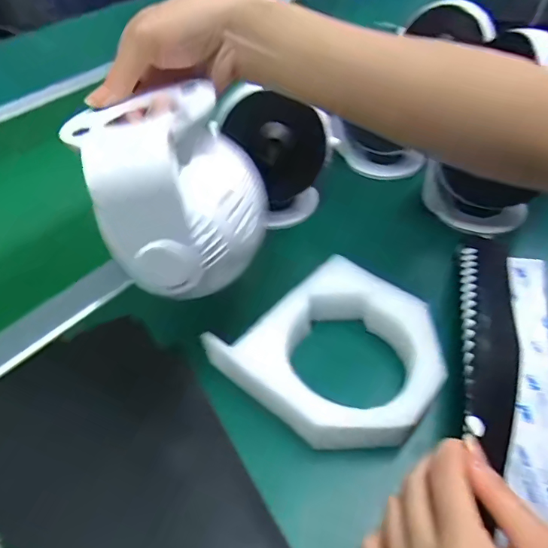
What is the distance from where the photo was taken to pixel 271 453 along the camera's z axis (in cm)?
28.3

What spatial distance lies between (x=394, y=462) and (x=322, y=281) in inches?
5.21

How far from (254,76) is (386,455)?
0.25 metres

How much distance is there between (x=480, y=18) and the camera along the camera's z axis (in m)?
0.47

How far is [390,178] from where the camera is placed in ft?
1.55

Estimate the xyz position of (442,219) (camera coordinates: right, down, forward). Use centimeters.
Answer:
(16.3, -5.2, 42.4)

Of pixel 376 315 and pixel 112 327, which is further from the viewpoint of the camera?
pixel 112 327

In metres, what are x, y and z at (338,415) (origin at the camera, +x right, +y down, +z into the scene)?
(0.038, 0.085, 0.263)

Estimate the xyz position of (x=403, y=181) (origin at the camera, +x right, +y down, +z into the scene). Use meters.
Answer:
(0.136, -0.098, 0.466)

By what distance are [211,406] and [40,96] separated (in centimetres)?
55.4

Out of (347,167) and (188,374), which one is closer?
(188,374)

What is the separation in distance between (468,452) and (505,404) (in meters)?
0.09

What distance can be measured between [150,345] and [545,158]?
0.30 meters

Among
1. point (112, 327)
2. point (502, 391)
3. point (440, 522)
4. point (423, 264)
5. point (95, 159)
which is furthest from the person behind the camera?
point (423, 264)

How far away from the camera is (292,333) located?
1.006 feet

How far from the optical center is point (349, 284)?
0.33 metres

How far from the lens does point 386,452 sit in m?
0.28

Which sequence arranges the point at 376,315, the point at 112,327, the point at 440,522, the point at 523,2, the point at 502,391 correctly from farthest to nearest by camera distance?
the point at 523,2 → the point at 112,327 → the point at 376,315 → the point at 502,391 → the point at 440,522

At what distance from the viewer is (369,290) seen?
1.070 ft

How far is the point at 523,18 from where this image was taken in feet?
2.63

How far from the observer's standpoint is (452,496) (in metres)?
0.19

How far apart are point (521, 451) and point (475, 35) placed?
430 millimetres

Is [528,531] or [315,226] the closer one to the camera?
[528,531]
